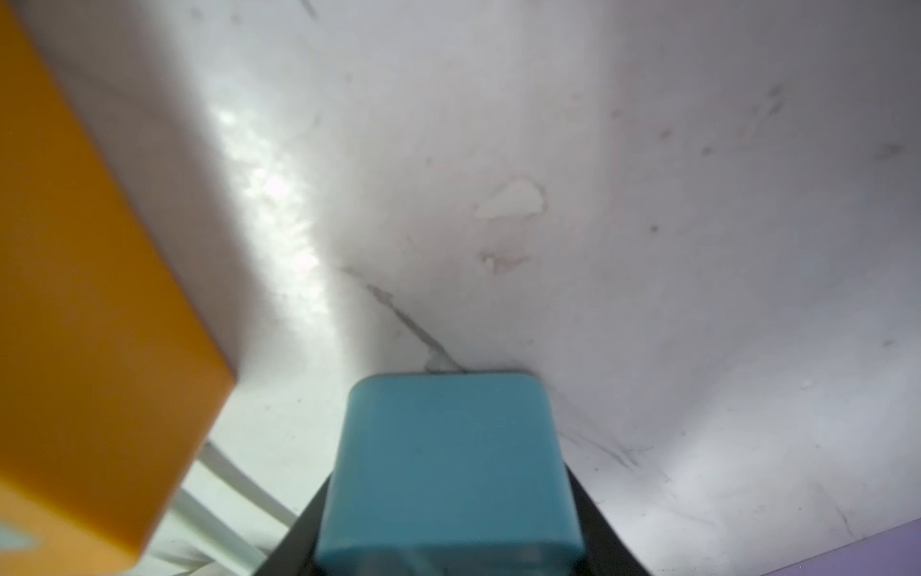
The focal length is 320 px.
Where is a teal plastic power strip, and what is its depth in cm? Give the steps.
Pixel: (449, 434)
Edges: (331, 474), (567, 474)
Apparent size = 567 - 331 = 236 px
Physical size ≈ 4.6 cm
Distance = focal length * physical size / apparent size = 320 * 4.6 / 236 = 6.2 cm
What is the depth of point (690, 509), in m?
0.146
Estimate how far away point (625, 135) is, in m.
0.046
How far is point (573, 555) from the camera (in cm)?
5.8
